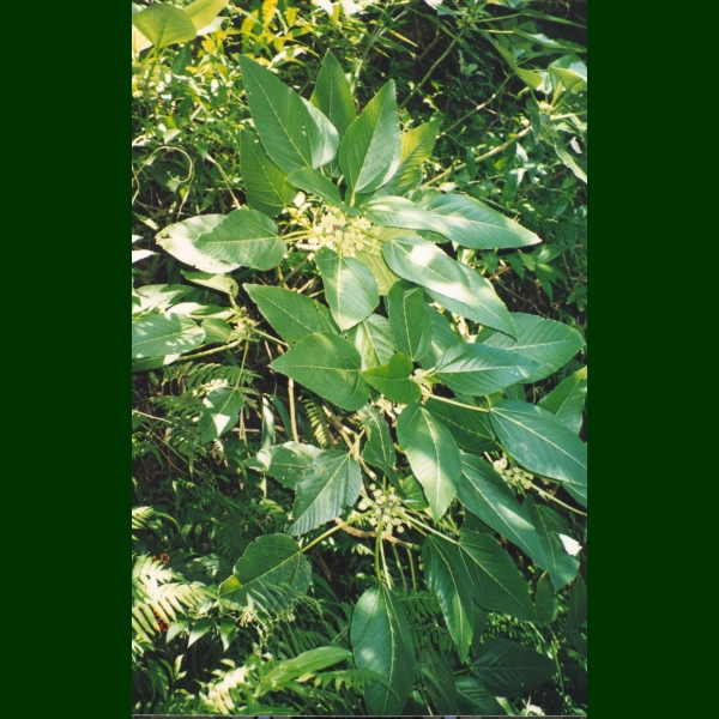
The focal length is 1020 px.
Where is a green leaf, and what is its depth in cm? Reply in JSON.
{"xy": [447, 282], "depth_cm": 118.6}
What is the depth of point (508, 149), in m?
1.373
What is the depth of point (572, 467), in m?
1.214
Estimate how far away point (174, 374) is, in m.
1.250
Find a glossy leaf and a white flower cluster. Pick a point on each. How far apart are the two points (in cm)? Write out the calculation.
Glossy leaf: at (384, 648), depth ~ 120.2 cm
White flower cluster: at (339, 233), depth ~ 123.1 cm
Difference in the image plane ~ 49.6 cm
Depth difference = 123.1 - 120.2 = 2.9 cm
Distance = sqrt(difference in the image plane**2 + depth difference**2) = sqrt(49.6**2 + 2.9**2) = 49.7 cm
